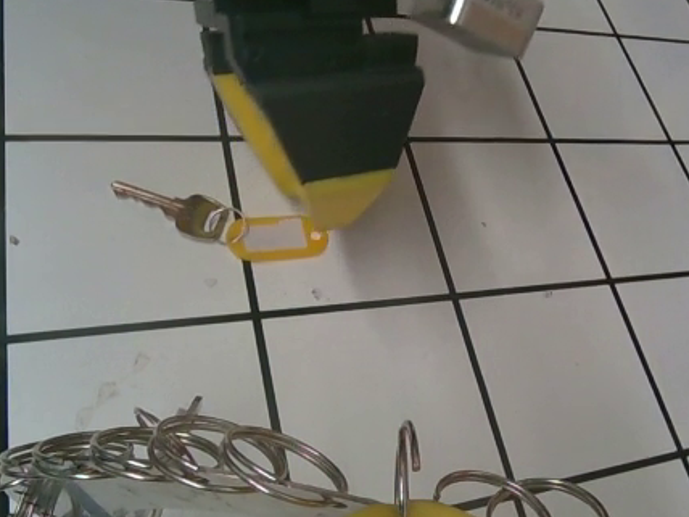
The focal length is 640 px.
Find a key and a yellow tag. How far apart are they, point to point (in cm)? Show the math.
Key: pixel (200, 216), depth ≈ 29.7 cm
Yellow tag: pixel (285, 237), depth ≈ 30.6 cm
Difference across the image ≈ 3.9 cm
Depth difference = 30.6 - 29.7 = 0.9 cm
Total distance = √(difference across the image² + depth difference²) = √(3.9² + 0.9²) = 4.0 cm
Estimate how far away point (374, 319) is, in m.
0.301
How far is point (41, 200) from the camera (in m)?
0.277
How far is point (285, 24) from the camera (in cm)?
19.5
